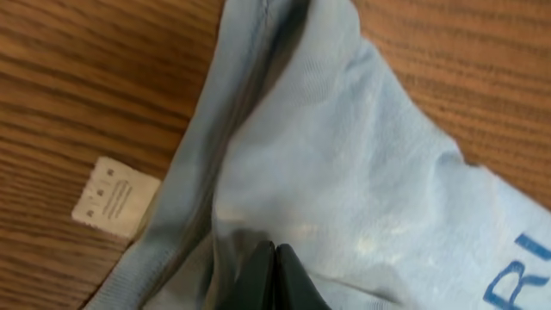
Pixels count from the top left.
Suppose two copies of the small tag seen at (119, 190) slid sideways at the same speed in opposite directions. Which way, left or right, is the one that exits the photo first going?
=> Left.
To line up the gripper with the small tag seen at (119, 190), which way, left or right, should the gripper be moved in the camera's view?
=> Left.
